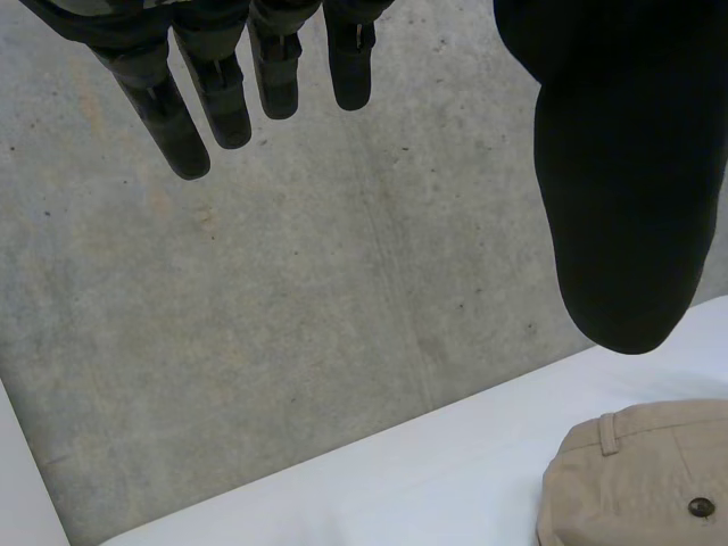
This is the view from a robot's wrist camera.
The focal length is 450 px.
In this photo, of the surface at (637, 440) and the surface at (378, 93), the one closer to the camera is the surface at (637, 440).
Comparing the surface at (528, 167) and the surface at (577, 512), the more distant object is the surface at (528, 167).
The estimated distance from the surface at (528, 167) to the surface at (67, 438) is 82 cm.
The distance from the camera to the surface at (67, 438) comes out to 63 cm.
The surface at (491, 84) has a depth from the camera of 73 cm.
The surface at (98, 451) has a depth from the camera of 64 cm.
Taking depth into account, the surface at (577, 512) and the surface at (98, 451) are 62 cm apart.
